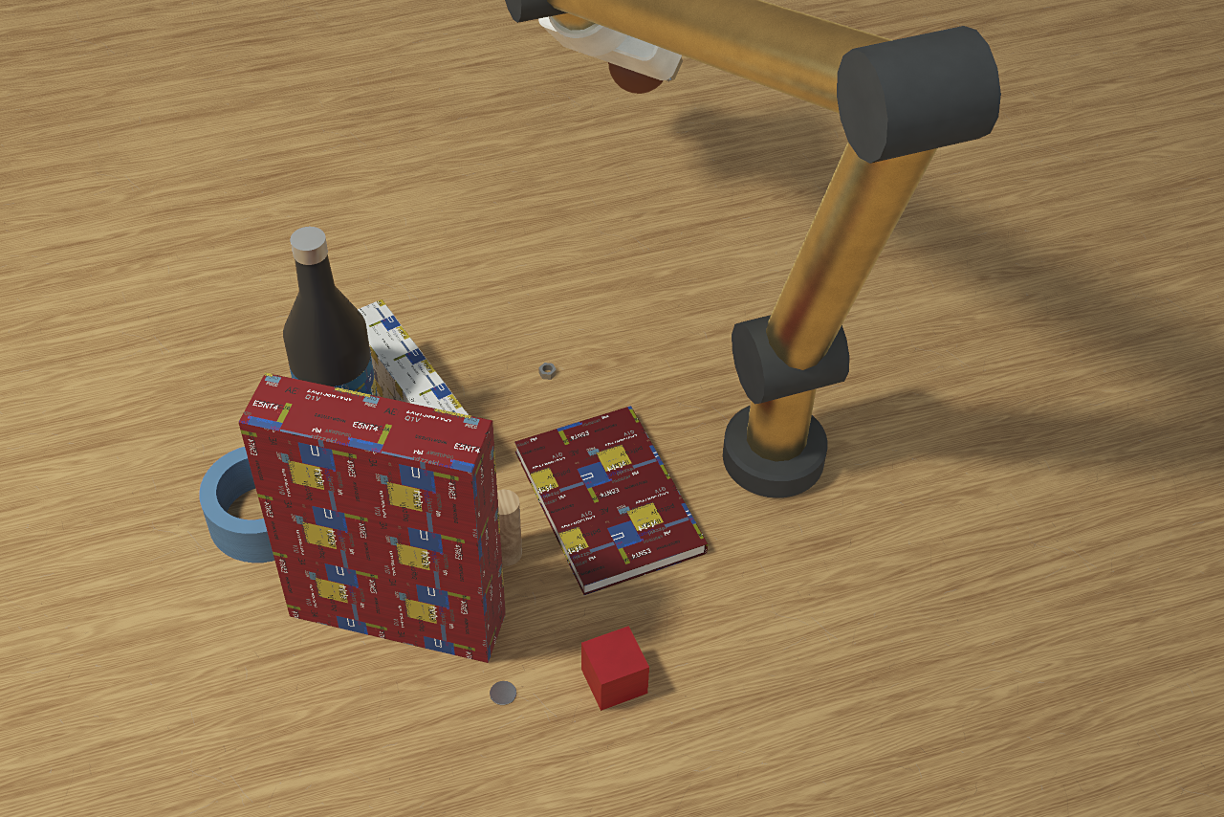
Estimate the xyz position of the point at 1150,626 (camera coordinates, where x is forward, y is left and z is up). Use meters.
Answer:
(1.434, -0.503, -0.203)

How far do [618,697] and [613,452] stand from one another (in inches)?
10.83

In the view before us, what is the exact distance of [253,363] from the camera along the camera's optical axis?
1627 mm

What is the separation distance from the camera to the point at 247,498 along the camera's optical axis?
59.51 inches

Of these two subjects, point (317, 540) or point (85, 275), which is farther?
point (85, 275)

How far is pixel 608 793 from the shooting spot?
131.6 cm

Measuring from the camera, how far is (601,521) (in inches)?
58.28

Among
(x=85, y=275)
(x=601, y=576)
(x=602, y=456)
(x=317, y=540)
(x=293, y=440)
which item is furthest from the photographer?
(x=85, y=275)

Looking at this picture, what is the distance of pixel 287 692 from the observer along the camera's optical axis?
1374 millimetres

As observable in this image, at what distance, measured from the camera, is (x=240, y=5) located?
2037mm

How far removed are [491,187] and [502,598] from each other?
0.599 m

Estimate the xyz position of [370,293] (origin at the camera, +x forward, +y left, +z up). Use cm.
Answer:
(169.7, 26.7, 12.7)

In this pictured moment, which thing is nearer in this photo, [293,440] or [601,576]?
[293,440]

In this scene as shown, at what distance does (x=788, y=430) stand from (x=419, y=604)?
1.283 ft

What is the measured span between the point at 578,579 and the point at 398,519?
256 millimetres

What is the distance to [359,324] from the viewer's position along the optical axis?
4.579 feet

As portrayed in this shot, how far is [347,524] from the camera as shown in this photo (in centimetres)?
128.1
